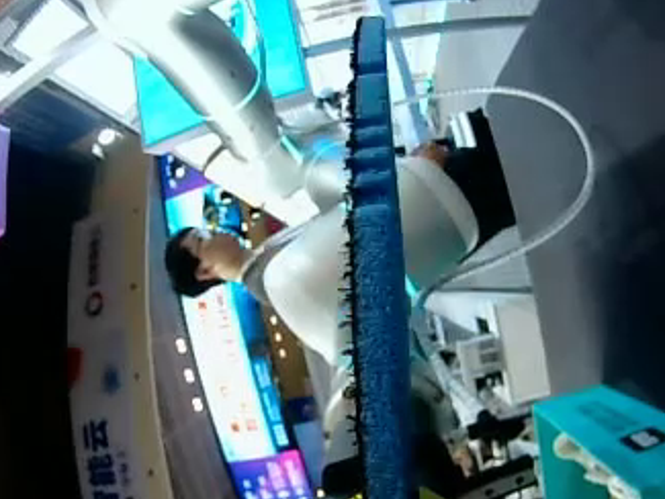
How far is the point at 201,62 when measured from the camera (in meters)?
0.450

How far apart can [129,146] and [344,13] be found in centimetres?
361.9

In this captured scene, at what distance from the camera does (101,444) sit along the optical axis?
482.8 cm

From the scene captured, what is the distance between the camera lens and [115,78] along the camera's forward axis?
10.672 ft

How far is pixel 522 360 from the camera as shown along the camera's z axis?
7.624 ft

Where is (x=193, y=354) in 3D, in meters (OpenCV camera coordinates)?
(-2.236, 1.577, 6.475)

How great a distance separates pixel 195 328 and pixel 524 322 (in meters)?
5.313

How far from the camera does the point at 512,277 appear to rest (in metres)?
3.210

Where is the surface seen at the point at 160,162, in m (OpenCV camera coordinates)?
(-2.700, -1.427, 6.354)

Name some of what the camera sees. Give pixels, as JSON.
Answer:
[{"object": "insole", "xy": [375, 277]}]

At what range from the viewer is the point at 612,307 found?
0.556 metres

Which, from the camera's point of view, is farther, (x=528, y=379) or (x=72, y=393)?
(x=72, y=393)

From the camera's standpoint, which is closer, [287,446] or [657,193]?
[657,193]

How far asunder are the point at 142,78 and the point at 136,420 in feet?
15.793

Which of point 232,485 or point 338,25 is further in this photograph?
point 232,485

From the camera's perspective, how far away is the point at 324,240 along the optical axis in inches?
13.69

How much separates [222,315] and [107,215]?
231.9 centimetres

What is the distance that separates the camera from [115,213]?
5.475m
